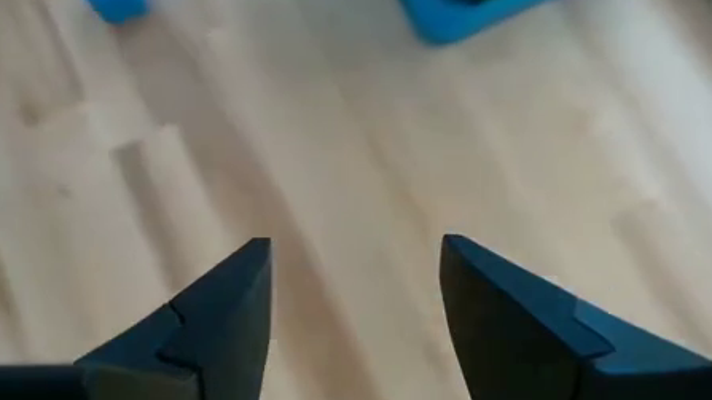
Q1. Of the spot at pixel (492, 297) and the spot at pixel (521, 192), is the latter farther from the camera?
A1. yes

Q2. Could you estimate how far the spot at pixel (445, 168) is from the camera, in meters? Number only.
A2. 0.335

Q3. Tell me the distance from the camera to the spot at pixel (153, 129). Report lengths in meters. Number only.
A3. 0.324

